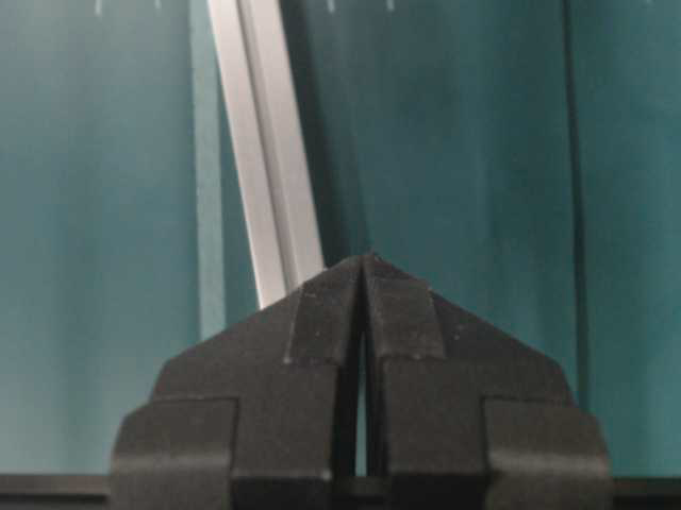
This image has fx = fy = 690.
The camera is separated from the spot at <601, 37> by 0.351 m.
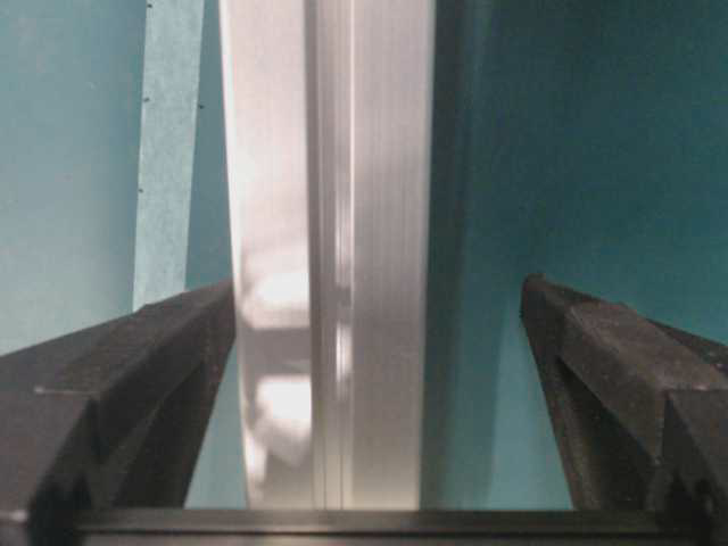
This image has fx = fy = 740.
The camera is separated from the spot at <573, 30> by 0.157 m.
